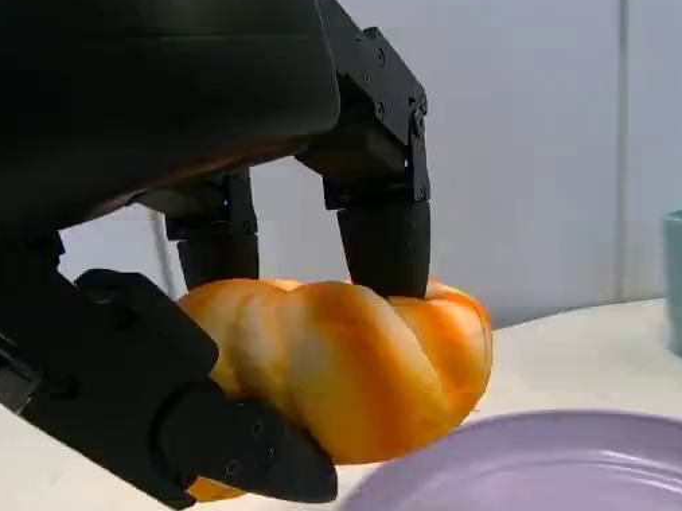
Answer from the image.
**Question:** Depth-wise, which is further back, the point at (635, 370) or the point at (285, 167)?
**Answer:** the point at (285, 167)

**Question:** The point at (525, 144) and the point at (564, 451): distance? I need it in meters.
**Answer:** 0.261 meters

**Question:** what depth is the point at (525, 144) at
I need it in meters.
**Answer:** 0.418 meters

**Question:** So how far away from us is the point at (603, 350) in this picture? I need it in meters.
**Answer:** 0.365 meters

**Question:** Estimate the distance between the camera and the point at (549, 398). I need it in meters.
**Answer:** 0.309 meters

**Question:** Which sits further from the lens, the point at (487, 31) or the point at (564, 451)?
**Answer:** the point at (487, 31)

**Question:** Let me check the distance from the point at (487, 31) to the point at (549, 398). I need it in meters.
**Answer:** 0.269 meters

